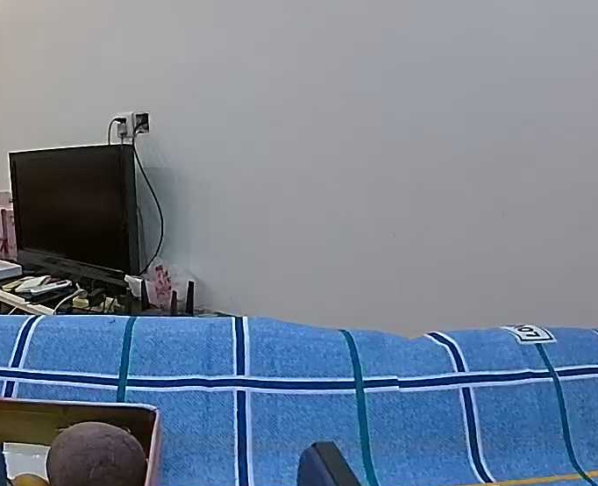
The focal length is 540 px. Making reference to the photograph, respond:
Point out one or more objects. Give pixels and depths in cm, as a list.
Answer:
- dark purple round fruit [97, 462]: 23.0 cm

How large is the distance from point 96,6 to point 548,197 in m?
1.724

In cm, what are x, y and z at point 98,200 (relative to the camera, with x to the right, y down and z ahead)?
(-69.1, -15.8, 178.8)

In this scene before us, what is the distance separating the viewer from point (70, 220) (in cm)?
189.3

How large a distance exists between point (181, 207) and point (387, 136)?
75.8cm

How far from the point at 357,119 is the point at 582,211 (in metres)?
0.619

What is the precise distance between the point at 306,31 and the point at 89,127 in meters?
1.014

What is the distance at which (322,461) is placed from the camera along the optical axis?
11.3 centimetres

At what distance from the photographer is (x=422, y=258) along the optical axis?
135.0 centimetres

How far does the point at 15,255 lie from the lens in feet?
7.158

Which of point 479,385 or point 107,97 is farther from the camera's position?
point 107,97

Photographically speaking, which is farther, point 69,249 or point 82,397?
point 69,249

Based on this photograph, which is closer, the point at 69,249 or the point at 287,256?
the point at 287,256

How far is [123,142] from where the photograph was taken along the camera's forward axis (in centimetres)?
184.3

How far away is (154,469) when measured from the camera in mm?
232

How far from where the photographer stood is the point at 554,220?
1156 millimetres

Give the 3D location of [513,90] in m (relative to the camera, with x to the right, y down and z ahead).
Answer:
(0.520, -0.358, 1.167)

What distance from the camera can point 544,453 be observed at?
1.074 feet
